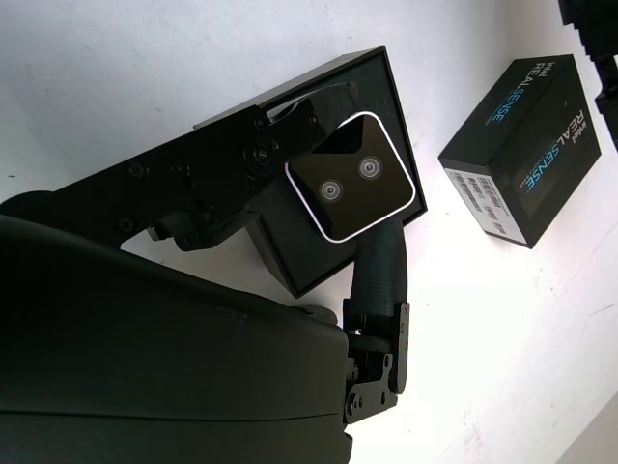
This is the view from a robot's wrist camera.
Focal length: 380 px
### Which is closer: the point at (x=595, y=401), the black lid at (x=521, y=149)?
the black lid at (x=521, y=149)

### depth of the point at (x=513, y=251)
0.318 m

### how far behind the point at (x=561, y=148), depth-wise, is the point at (x=471, y=420)?
0.103 m

### What depth would a depth sensor at the camera report for the point at (x=470, y=247)?
0.292 m

### From this vantage point, how far off is the point at (x=45, y=99)?
0.147 m

### Guess how far the point at (x=377, y=418) is from the lens.
0.301 m

